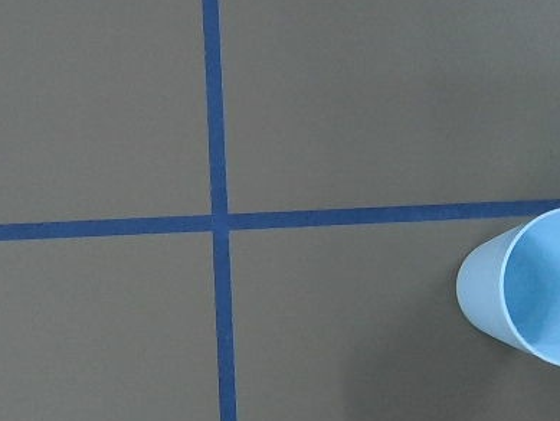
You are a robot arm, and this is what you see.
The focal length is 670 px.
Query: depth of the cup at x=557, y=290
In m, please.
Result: Looks like 0.407 m.
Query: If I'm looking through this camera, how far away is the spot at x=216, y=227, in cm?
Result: The camera is 40.6 cm from the spot at x=216, y=227.
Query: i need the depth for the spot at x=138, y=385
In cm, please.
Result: The camera is 39.0 cm from the spot at x=138, y=385.
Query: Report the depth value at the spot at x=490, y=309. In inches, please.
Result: Roughly 14.2 in.
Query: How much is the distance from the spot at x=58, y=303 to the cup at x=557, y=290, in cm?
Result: Just about 29.6 cm.
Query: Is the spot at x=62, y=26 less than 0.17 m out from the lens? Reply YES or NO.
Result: NO
